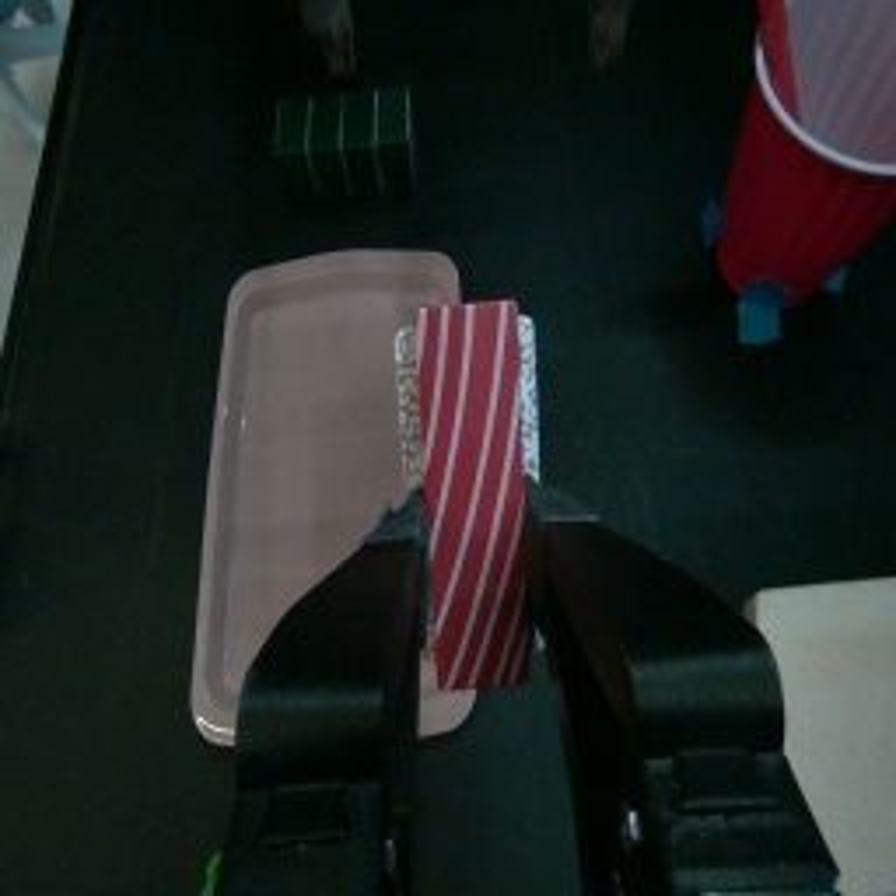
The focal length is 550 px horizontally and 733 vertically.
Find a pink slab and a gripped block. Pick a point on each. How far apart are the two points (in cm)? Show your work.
Pink slab: pixel (316, 460), depth ~ 29.8 cm
Gripped block: pixel (467, 495), depth ~ 11.6 cm
Difference across the image ~ 7.6 cm
Depth difference = 29.8 - 11.6 = 18.2 cm
Distance = sqrt(difference across the image**2 + depth difference**2) = sqrt(7.6**2 + 18.2**2) = 19.7 cm
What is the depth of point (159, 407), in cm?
31.6
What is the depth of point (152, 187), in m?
0.37
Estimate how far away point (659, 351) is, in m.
0.30
